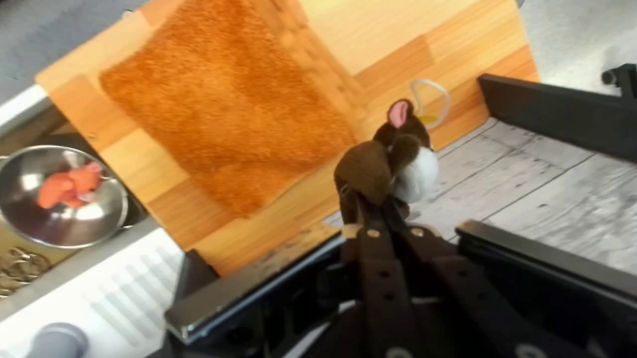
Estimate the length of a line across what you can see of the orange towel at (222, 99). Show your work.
Real size ≈ 16.5 cm
Endpoints: (161, 29), (294, 181)
Size in the image = √((294 - 161)² + (181 - 29)²) = 202 px
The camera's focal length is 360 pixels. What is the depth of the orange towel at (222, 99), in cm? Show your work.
Distance = focal length · real size / size in the image = 360 · 16.5 / 202 = 29.4 cm
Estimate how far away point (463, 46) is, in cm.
33.2
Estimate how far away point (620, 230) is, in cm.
20.8
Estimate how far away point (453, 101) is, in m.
0.347
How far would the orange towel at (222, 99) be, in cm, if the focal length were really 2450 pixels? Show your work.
Distance = focal length · real size / size in the image = 2450 · 16.5 / 202 = 200.1 cm
